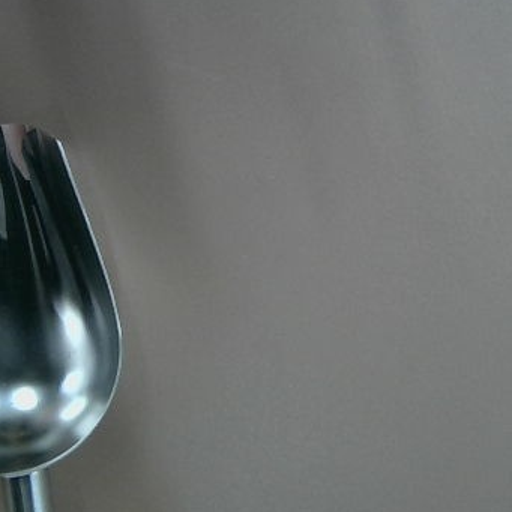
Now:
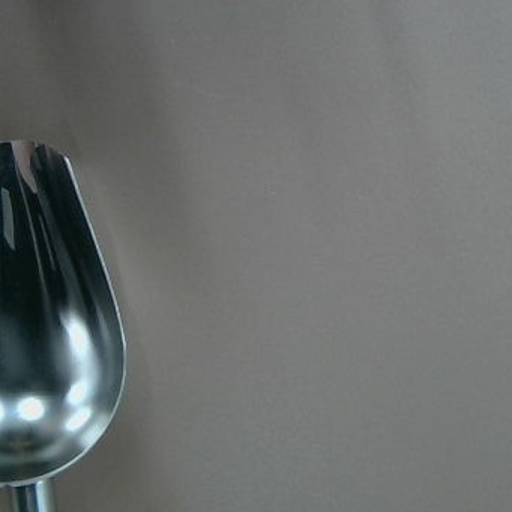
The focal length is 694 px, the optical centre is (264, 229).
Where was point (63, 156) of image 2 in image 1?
[56, 140]
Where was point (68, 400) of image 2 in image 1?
[63, 389]
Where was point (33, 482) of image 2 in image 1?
[28, 473]
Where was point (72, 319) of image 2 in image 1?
[67, 307]
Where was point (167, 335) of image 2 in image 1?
[163, 323]
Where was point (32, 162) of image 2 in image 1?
[23, 147]
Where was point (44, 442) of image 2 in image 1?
[39, 432]
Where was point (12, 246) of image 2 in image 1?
[4, 234]
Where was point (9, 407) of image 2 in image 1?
[3, 397]
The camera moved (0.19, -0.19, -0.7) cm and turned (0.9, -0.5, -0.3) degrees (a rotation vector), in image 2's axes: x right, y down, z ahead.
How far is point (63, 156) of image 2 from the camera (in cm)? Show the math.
In image 1: (56, 140)
Lens distortion: small
Corrected for the turn = (56, 140) rotated by (-0.9, 0.5, 0.3) degrees = (63, 150)
Shift in y = 150 − 156 = -6 px, too small to triangulate
Depth ≈ 31.9 cm
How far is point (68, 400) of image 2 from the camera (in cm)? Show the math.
In image 1: (63, 389)
Lens distortion: small
Corrected for the turn = (63, 389) rotated by (-0.9, 0.5, 0.3) degrees = (68, 399)
Shift in y = 399 − 400 = -1 px, too small to triangulate
Depth ≈ 31.1 cm
